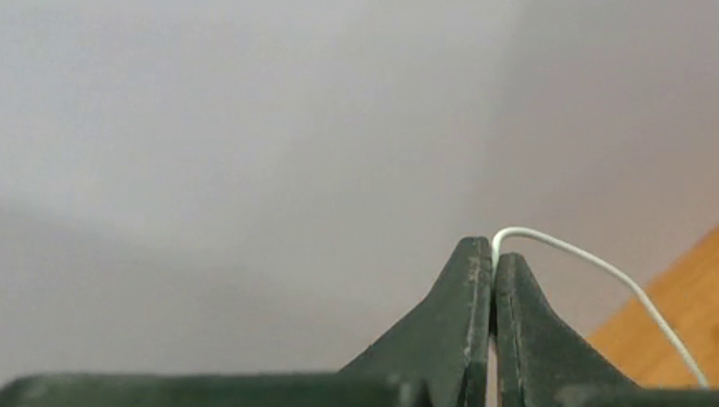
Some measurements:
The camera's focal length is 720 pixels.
Prompt: closer one? the surface at x=713, y=234 / the surface at x=239, y=358
Response: the surface at x=239, y=358

Prompt: What's the range from the camera to the surface at x=582, y=65? Roughly is fine. Write numbers in words.
Response: thirty-three inches

Prompt: Find the distance between the surface at x=322, y=300 and the camera. Roughly is fine. Write numbers in words.
Response: thirty-two inches

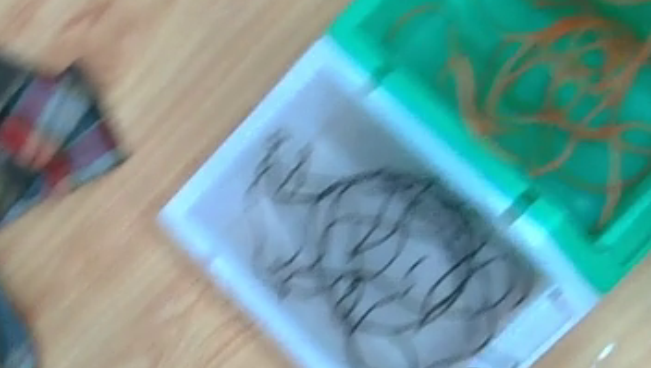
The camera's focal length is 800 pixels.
Prompt: What's the range from the camera to the surface at x=498, y=176? Roughly is fine. Write numbers in words.
Response: fifteen inches

Prompt: Find the distance between the surface at x=463, y=337 and the camera. Roughly is fine. Write numbers in words.
Response: seventeen inches

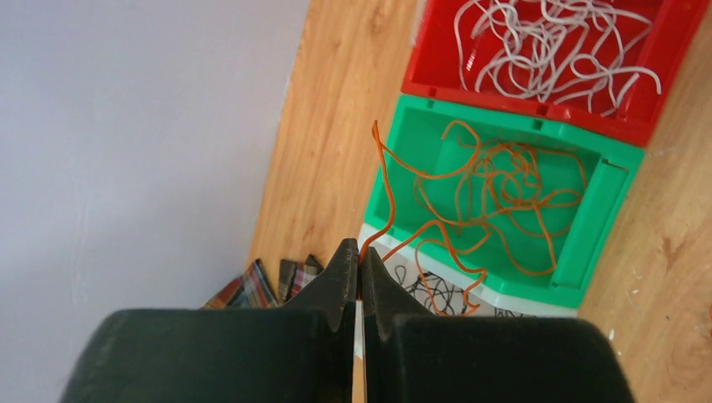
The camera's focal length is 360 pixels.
Prompt: What's the range from the camera to the surface at x=659, y=235? Roughly is fine. Write numbers in words.
Response: ten inches

Prompt: Find the distance between the surface at x=371, y=265 and the camera. Roughly is fine. Write numbers in words.
Response: four inches

